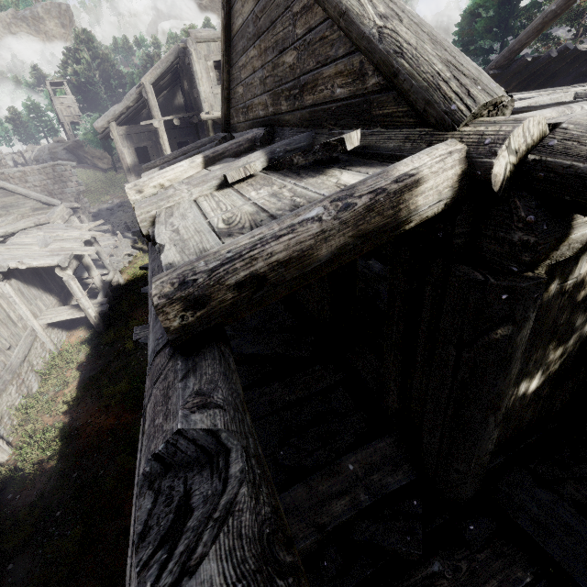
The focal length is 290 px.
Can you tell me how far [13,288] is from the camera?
11.8 metres

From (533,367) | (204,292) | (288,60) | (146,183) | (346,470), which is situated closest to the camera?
(204,292)

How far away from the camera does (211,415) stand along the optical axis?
121 cm

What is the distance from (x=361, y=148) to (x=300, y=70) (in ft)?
5.95

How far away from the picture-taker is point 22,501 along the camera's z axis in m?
7.46

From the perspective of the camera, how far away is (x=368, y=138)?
8.92 feet

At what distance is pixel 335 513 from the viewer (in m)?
2.74

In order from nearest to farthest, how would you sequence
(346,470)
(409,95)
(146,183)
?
(409,95) → (346,470) → (146,183)

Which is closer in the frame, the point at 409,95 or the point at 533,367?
the point at 409,95

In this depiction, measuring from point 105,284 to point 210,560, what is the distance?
16.9 m

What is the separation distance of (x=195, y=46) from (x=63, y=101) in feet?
189

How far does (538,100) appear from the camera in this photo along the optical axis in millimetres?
4523

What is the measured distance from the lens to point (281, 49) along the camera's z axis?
4016 mm

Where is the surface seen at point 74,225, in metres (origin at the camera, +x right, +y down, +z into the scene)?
(-11.24, -3.51, 15.08)

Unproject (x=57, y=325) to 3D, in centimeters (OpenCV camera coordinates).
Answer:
(-1115, 149, 1385)

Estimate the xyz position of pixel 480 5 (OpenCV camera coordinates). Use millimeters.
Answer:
(13275, -20451, 20875)

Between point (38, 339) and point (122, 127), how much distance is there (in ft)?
39.7

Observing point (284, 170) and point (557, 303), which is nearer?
point (557, 303)

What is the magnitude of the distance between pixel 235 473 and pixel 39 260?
46.8 feet

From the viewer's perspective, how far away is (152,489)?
1116 millimetres

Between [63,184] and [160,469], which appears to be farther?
[63,184]

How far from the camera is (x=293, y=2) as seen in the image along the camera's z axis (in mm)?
3393

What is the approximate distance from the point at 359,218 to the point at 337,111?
220 centimetres
